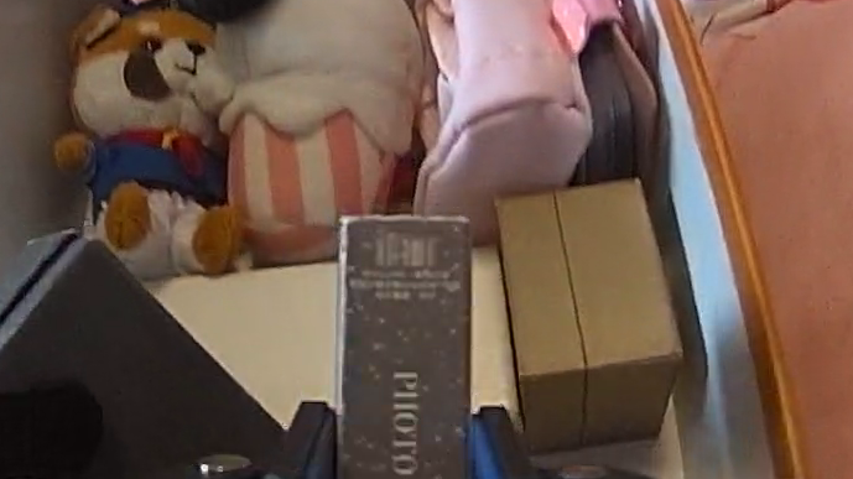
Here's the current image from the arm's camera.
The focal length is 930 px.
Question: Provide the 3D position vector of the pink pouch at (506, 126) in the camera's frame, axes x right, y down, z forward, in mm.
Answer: [28, -23, 255]

